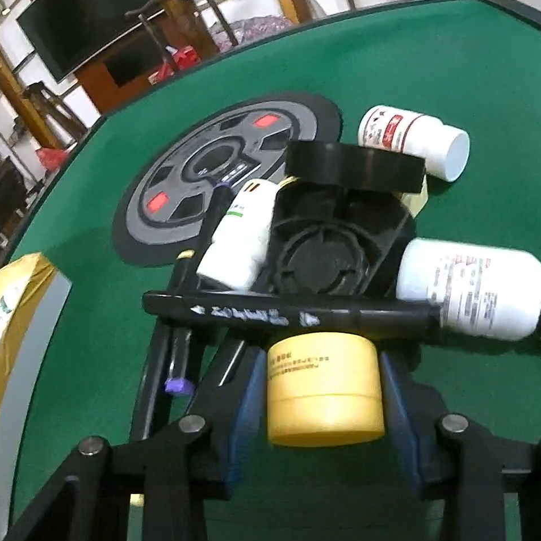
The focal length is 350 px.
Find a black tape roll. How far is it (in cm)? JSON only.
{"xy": [354, 166], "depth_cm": 12.2}
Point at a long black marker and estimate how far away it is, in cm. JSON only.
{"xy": [292, 317], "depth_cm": 12.1}
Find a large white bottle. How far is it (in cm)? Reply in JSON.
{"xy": [496, 293], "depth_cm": 10.9}
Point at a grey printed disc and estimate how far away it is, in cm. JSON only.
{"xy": [189, 183], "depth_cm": 27.8}
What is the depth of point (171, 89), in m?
0.535
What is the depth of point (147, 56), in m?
1.814
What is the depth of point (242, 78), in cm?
42.8
